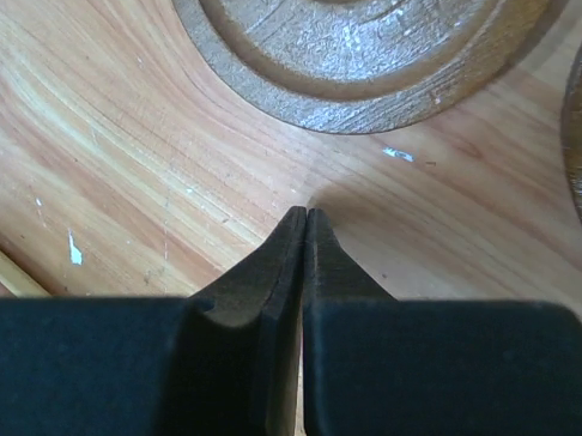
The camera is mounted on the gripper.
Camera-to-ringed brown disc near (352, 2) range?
The ringed brown disc near (352, 2) sits about 0.118 metres away.

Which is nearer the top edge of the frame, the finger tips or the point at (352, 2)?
The point at (352, 2) is closer to the top edge than the finger tips.

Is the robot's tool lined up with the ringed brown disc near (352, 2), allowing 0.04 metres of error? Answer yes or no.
No.

